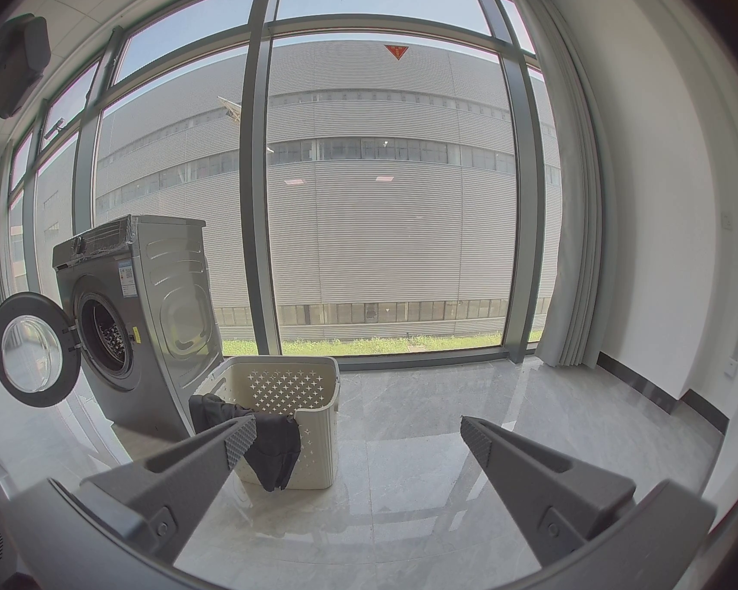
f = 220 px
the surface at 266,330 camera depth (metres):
1.051
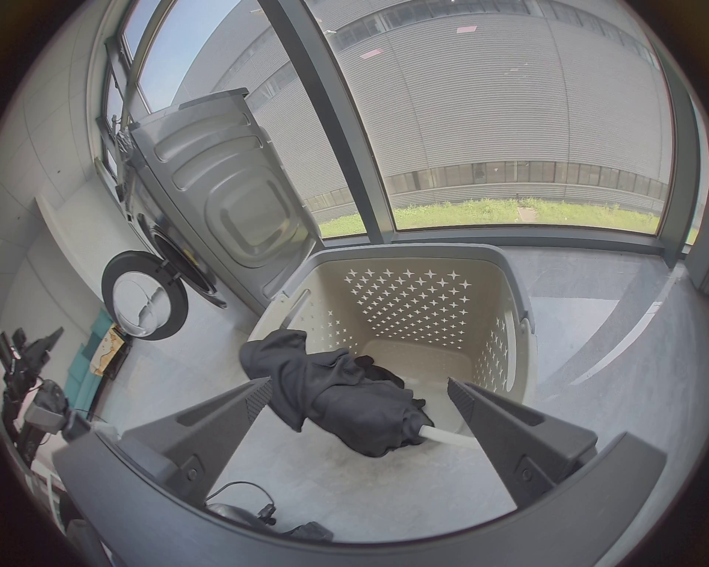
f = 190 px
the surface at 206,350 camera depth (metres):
0.924
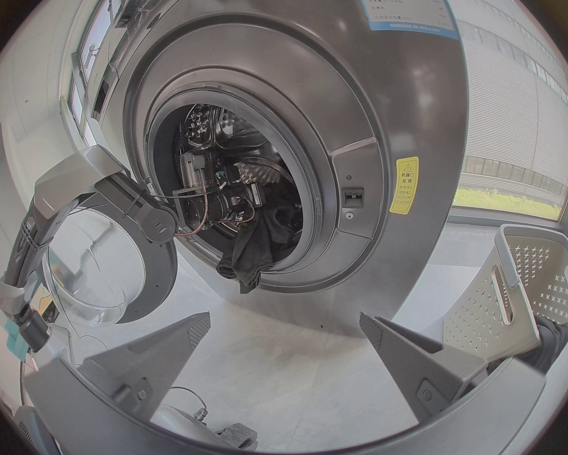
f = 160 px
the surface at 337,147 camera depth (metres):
0.128
